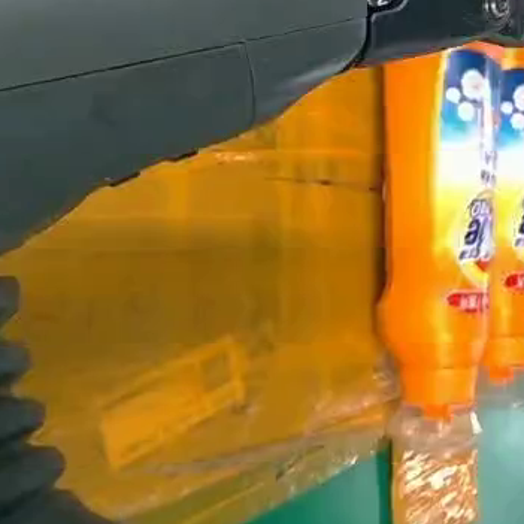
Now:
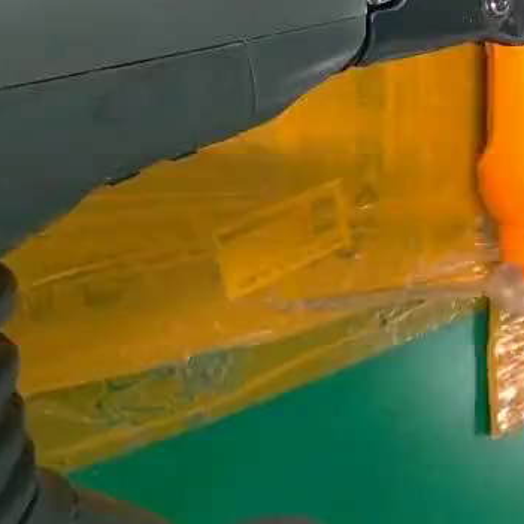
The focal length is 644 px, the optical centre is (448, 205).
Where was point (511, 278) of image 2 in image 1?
[412, 418]
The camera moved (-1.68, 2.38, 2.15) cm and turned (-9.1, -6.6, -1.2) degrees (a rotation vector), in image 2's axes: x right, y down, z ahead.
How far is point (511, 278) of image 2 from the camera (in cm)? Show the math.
Same point in image 1: (412, 418)
Lens distortion: small
With the camera's turn undone = (412, 418) rotated by (9.1, 6.6, 1.2) degrees = (483, 309)
Parallax in y = 309 − 278 = 31 px
Pixels from centre = 309 − 205 = 104 px
Depth = (focal length × move down − pixels from centre × move ahead) ÷ parallax = (644 × 2.38 − 104 × 2.15) ÷ 31 = (1532.72 − 223.6) ÷ 31 = 1309.12 ÷ 31 = 42.2 cm
